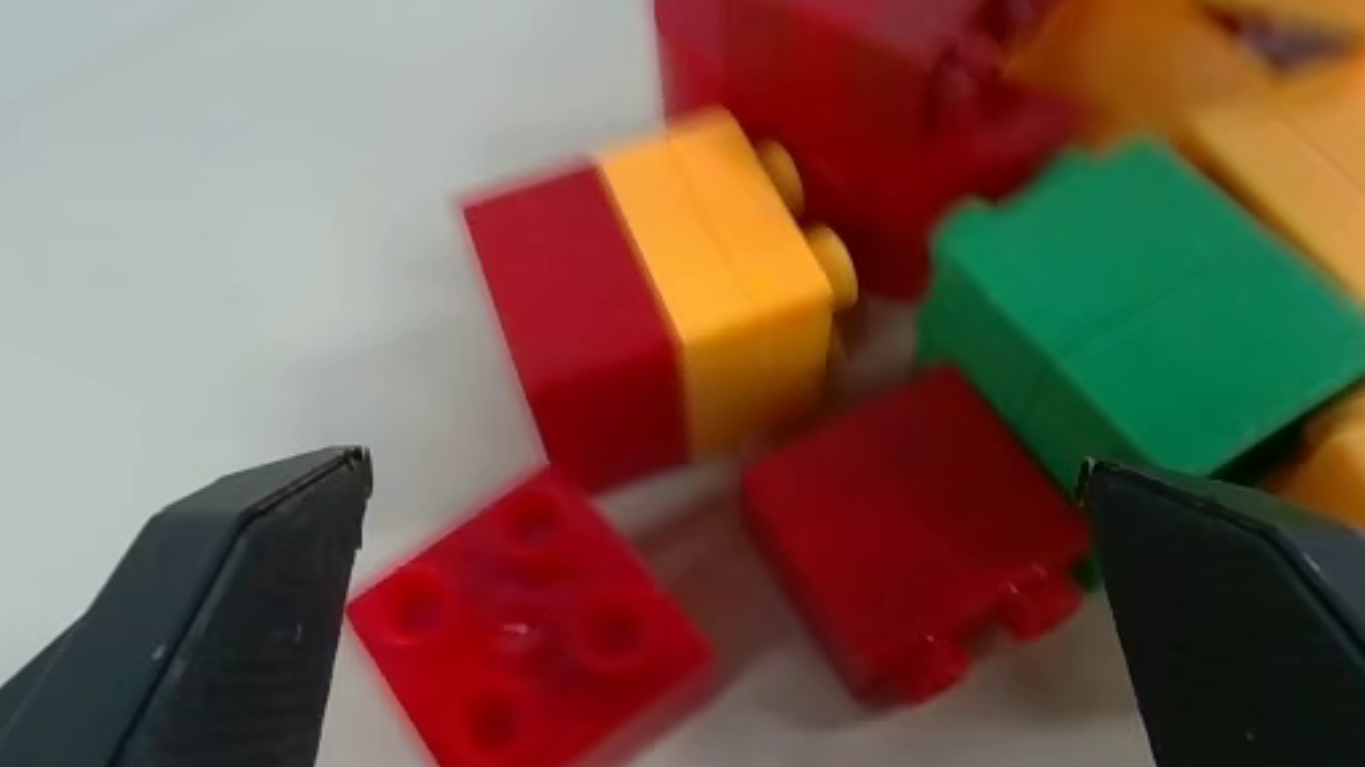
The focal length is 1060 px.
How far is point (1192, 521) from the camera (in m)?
0.083
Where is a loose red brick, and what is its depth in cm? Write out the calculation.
Location: (535, 647)
Edges: (418, 736), (640, 559)
Apparent size = √((640 − 418)² + (736 − 559)²) = 284 px
Physical size ≈ 3.2 cm
Depth = focal length × physical size ÷ apparent size = 1060 × 3.2 ÷ 284 = 11.9 cm
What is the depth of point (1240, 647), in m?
0.075
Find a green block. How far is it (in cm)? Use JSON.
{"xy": [1151, 315], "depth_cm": 11.9}
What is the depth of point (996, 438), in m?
0.130
